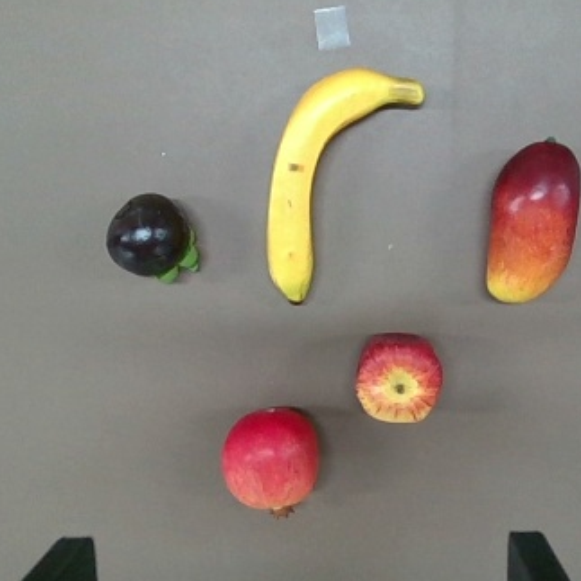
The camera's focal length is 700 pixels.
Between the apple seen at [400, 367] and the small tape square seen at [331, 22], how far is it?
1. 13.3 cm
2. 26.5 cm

2.

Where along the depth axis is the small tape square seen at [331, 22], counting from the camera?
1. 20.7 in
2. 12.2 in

1.

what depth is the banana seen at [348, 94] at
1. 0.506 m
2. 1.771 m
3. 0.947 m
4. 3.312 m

1.

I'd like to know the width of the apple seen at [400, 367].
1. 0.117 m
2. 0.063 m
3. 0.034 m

2.

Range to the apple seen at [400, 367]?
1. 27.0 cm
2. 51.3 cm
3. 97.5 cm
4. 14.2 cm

2.

